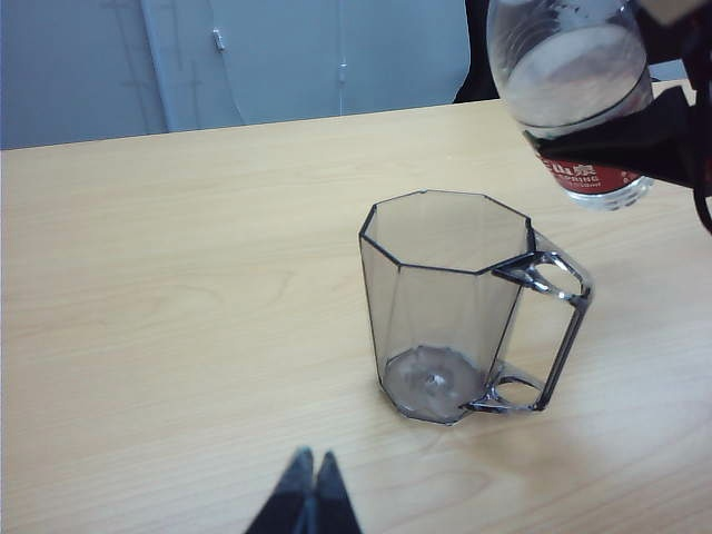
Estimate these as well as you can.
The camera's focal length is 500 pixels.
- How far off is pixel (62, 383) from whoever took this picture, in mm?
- ~294 mm
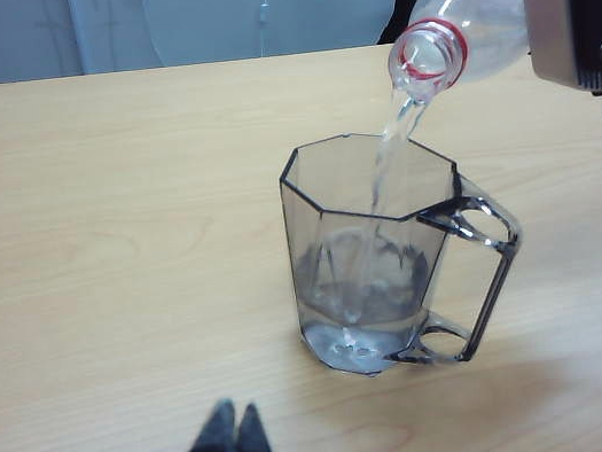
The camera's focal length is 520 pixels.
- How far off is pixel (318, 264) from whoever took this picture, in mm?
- ~231 mm
